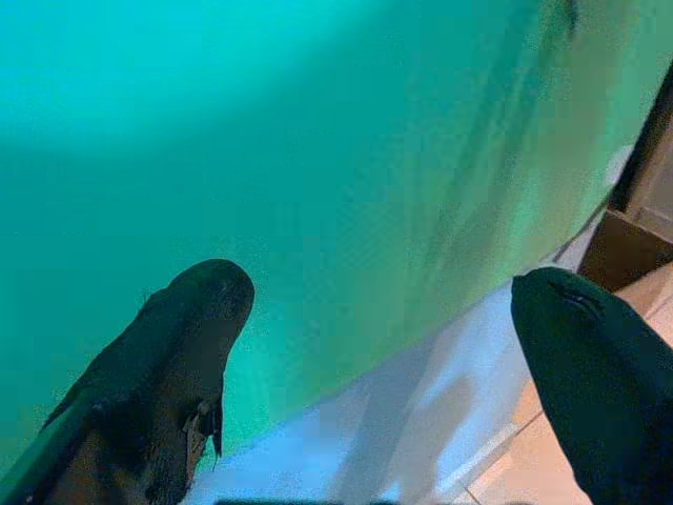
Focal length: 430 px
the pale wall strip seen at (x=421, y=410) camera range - 48.6 cm
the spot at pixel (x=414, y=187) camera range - 25.3 cm
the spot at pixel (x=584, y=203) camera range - 44.9 cm
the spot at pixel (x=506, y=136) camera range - 28.3 cm
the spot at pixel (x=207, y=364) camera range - 7.7 cm
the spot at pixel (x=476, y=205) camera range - 30.7 cm
